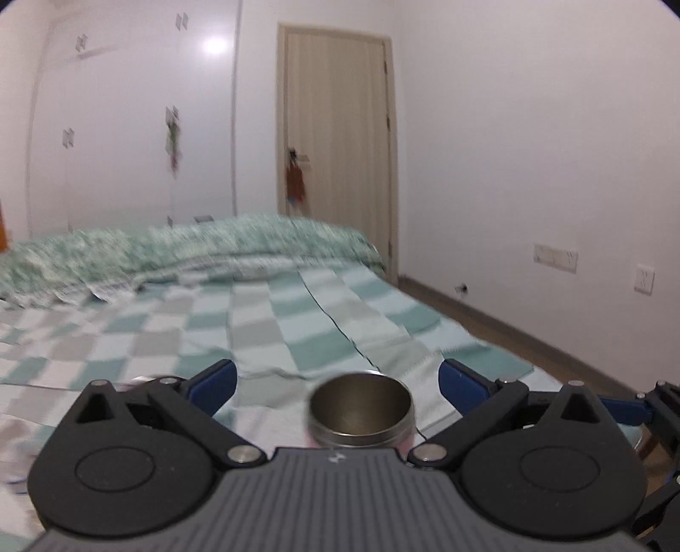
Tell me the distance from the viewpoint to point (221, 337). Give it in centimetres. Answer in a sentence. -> The depth of point (221, 337) is 55.2 cm.
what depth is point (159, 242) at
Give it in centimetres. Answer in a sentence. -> From the lens, point (159, 242) is about 92.9 cm away.
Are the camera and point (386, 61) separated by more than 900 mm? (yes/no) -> Yes.
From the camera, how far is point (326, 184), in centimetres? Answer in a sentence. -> From the lens, point (326, 184) is about 218.7 cm away.
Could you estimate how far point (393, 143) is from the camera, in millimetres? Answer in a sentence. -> Point (393, 143) lies at roughly 2263 mm from the camera.
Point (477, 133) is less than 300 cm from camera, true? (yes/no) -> Yes.
